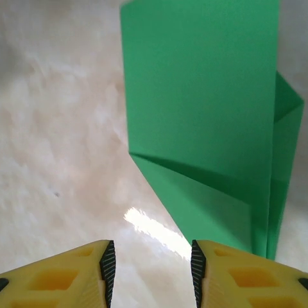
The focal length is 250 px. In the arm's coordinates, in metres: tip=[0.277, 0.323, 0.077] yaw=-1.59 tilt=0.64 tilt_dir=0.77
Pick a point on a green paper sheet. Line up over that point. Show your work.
Green paper sheet: pixel (203, 109)
Going straight down, the gripper lands at: (204, 214)
Error right in the picture ~ 0.001 m
Error up in the picture ~ 0.062 m
Picture right, in the arm's axes = (cos(yaw), sin(yaw)) = (cos(-1.59), sin(-1.59)) = (-0.019, -1.000)
Picture up, in the arm's axes = (-sin(yaw), cos(yaw)) = (1.000, -0.019)
Move = error right * picture right + error up * picture up = 0.001 * (-0.019, -1.000) + 0.062 * (1.000, -0.019) = (0.062, -0.002) m
Goal = tip + move = (0.277, 0.323) + (0.062, -0.002) = (0.339, 0.321) m
Length of the move = sqrt(0.062**2 + (-0.002)**2) = 0.062 m
Lined up before moving (within 0.02 m)? 0.062 >= 0.02, so no
